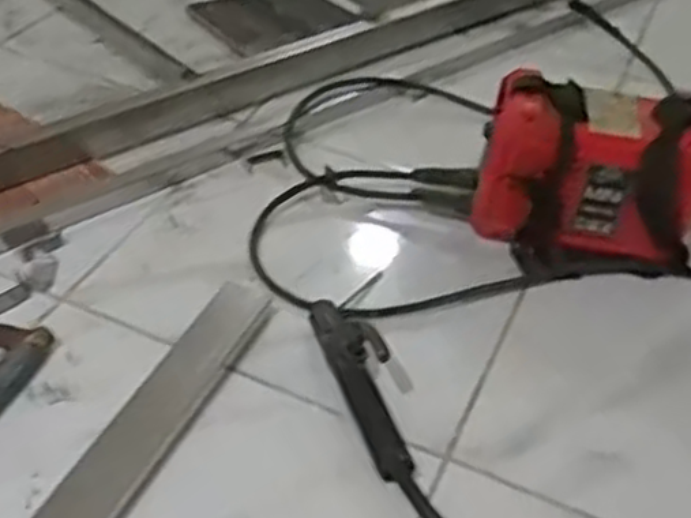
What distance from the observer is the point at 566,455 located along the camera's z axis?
83.7 cm

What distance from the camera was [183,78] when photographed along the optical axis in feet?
3.888

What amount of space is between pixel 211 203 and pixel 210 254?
0.095 metres

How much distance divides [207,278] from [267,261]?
87mm

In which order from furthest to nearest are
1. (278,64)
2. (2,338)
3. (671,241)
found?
(278,64), (671,241), (2,338)

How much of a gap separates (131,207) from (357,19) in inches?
20.81

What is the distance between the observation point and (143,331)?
0.880 m

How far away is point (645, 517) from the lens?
79.9 centimetres

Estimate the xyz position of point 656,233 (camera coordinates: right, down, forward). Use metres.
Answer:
(0.314, -0.024, 1.021)

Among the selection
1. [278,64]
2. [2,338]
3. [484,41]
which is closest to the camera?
[2,338]

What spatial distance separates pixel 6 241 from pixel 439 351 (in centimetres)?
47.0

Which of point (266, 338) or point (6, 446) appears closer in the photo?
point (6, 446)

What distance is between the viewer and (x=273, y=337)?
893 millimetres

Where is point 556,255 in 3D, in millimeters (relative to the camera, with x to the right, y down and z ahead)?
(225, -2, 1062)

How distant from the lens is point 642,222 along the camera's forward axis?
1020 mm

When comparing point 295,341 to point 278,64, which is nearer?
point 295,341

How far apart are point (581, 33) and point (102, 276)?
923 millimetres

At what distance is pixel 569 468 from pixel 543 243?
0.306m

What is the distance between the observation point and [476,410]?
861 mm

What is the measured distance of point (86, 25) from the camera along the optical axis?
1.364m

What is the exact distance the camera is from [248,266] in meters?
0.979

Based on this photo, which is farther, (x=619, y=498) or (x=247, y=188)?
(x=247, y=188)

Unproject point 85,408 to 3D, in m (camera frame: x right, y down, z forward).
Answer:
(-0.231, 0.133, 0.798)
